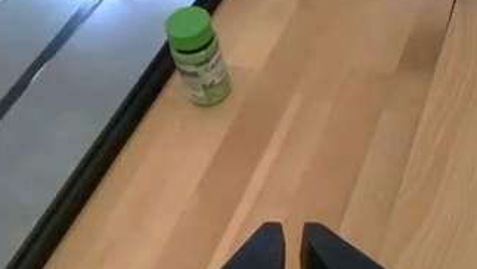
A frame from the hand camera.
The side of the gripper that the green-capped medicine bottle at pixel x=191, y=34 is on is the left.
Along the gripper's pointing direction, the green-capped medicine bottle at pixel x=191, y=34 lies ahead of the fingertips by 36.3 cm.
